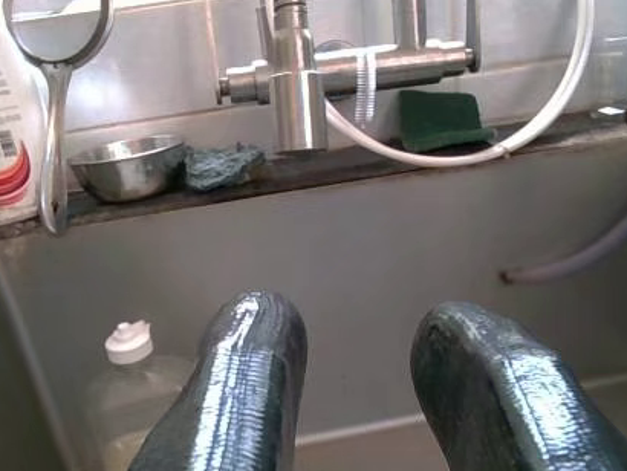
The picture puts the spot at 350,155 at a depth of 18.2 inches.
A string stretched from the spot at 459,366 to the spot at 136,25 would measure 17.4 inches.
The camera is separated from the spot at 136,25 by 18.1 inches.
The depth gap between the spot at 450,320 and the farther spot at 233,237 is 13.9 inches.
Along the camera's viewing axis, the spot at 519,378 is 2.7 inches out.
